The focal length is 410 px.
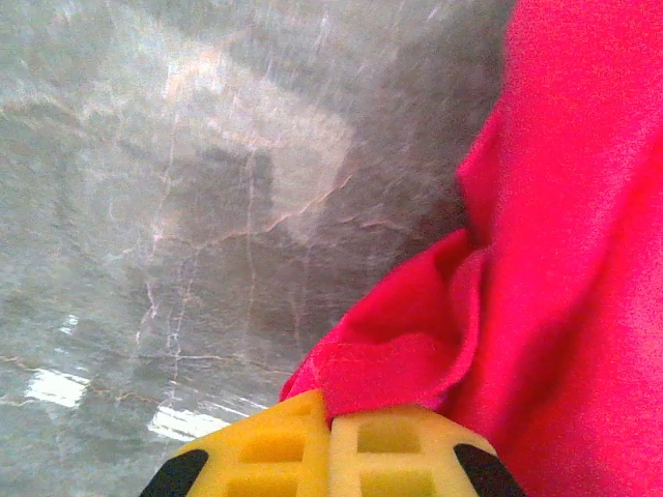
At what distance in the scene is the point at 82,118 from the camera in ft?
0.34

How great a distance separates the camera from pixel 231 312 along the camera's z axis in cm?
12.1

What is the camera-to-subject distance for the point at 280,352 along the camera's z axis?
0.417ft

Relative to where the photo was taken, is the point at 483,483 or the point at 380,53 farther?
the point at 380,53

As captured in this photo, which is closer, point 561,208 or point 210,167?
point 561,208

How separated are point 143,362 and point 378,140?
0.10 m

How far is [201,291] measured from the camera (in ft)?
0.39

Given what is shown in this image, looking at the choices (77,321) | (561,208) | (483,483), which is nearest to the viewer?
(483,483)

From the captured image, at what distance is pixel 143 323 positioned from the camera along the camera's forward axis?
0.12m

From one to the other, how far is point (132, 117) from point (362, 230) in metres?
0.07

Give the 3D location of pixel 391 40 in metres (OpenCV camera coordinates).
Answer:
(0.019, -0.062, 0.121)

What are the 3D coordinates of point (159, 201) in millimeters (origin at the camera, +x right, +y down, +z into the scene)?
(-46, -13, 112)

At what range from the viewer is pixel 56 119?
0.339 feet

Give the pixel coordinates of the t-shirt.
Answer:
[580, 260]

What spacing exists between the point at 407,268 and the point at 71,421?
106 millimetres

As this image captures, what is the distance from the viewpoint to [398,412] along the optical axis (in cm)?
7.4

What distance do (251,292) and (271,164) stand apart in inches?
1.51

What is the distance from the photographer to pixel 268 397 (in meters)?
0.13
